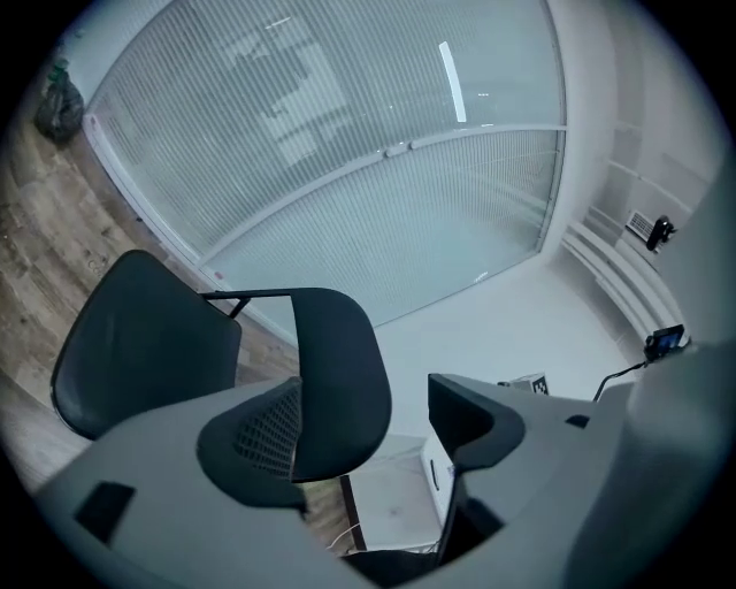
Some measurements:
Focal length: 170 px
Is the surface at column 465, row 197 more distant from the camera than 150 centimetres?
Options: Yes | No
No

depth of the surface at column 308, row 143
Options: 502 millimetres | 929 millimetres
502 millimetres

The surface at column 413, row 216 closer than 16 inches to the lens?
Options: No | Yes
No

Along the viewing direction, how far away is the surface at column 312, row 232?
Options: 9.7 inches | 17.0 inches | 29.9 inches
29.9 inches

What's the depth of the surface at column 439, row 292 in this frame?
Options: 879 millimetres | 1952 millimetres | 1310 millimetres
1310 millimetres

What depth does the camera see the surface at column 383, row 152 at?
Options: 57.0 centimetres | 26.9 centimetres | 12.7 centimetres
57.0 centimetres

